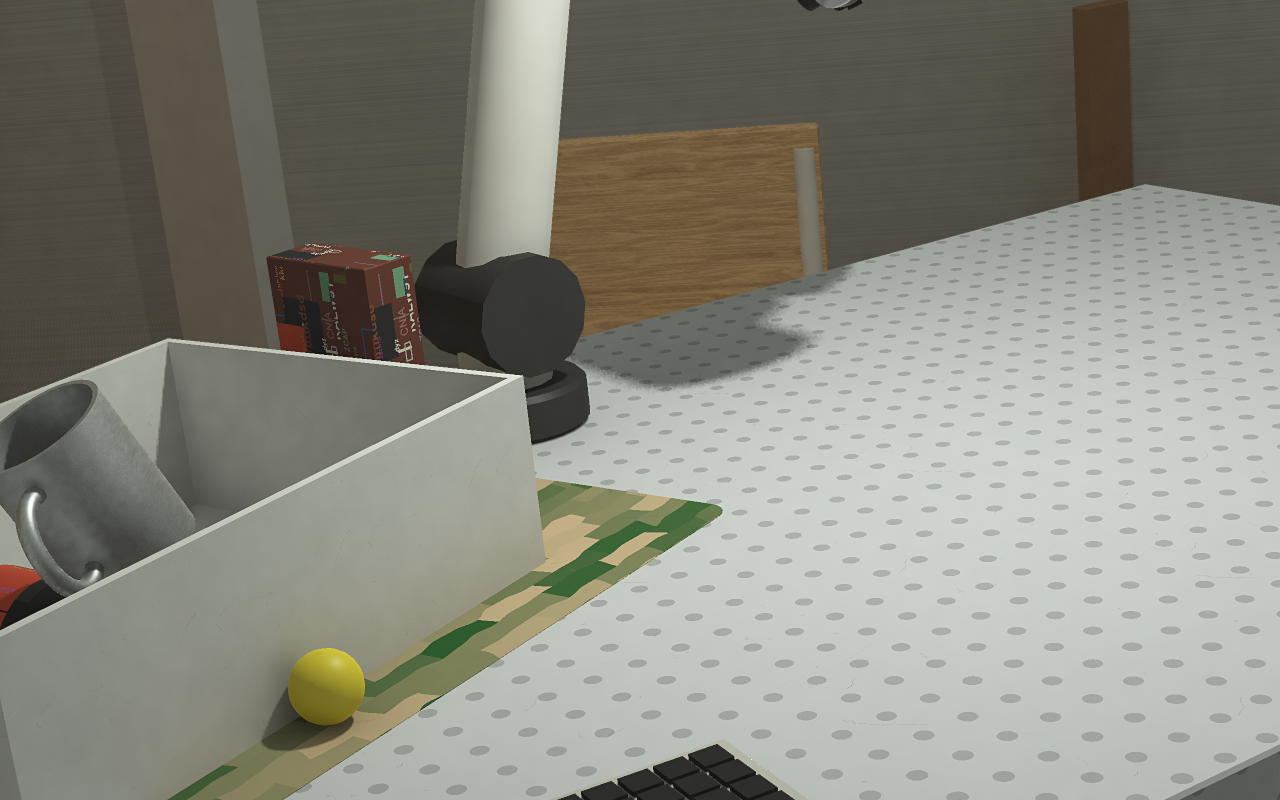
**Question:** Need depth of the spot at pixel [385, 506] from the camera.
**Answer:** The spot at pixel [385, 506] lies at roughly 44.6 inches from the camera.

**Question:** What distance separates the mug near [83, 489] from the ball near [326, 686]?
**Answer:** The actual distance between the mug near [83, 489] and the ball near [326, 686] is close to 6.2 inches.

**Question:** How far away from the viewer does the ball near [326, 686] sit?
**Answer:** From the lens, the ball near [326, 686] is about 41.6 inches away.

**Question:** How much distance separates the camera from the spot at pixel [355, 622]?
**Answer:** The camera depth at the spot at pixel [355, 622] is 44.2 inches.

**Question:** Between the spot at pixel [385, 506] and the spot at pixel [315, 723], what's the distance?
**Answer:** The vector from the spot at pixel [385, 506] to the spot at pixel [315, 723] has a length of 5.1 inches.

**Question:** Between the spot at pixel [103, 56] and the mug near [83, 489], what's closest to the camera?
**Answer:** In this photo, of the spot at pixel [103, 56] and the mug near [83, 489], the one closer to the camera is the mug near [83, 489].

